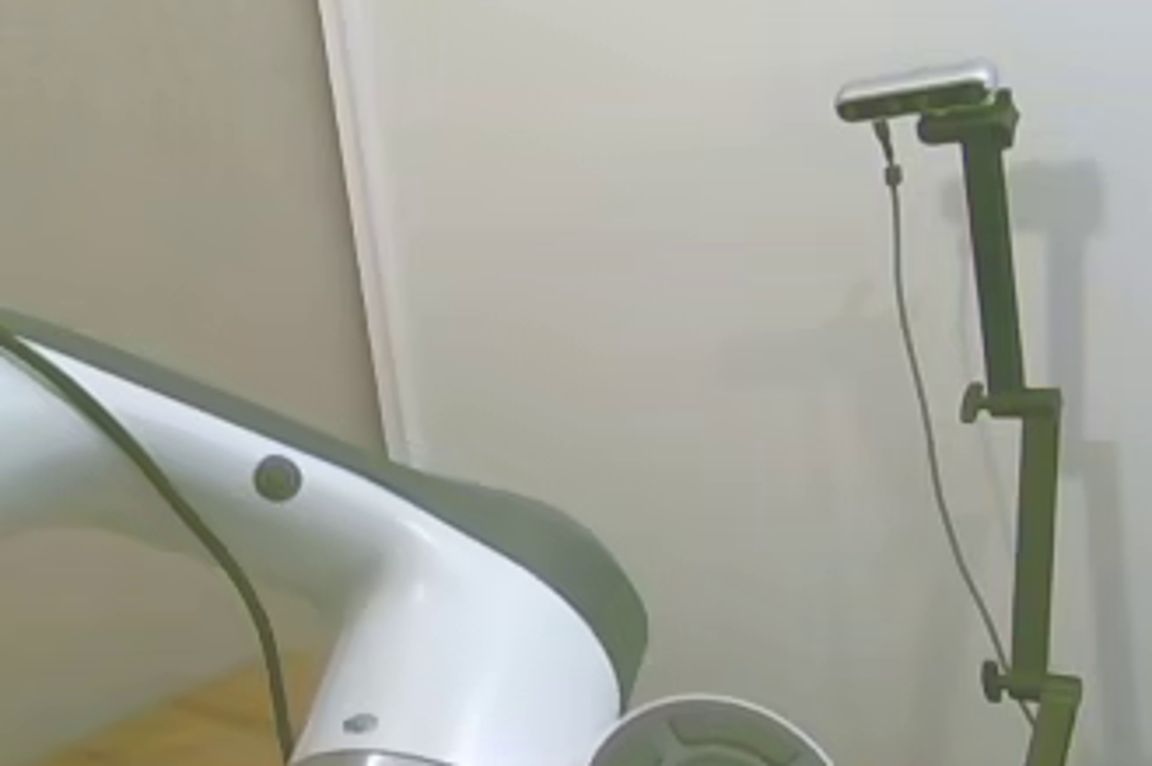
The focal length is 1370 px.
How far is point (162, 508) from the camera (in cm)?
41.2
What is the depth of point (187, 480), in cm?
40.1
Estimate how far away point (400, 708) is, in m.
0.39
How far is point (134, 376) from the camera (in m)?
0.40
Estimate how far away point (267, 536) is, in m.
0.42
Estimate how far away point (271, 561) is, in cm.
43.3
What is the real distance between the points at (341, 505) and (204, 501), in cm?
4.1
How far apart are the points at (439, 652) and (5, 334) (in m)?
0.15
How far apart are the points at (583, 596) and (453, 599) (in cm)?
4.2
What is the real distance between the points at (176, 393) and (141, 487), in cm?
3.0
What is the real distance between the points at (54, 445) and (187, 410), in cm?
4.2
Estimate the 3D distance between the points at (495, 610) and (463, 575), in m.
0.01
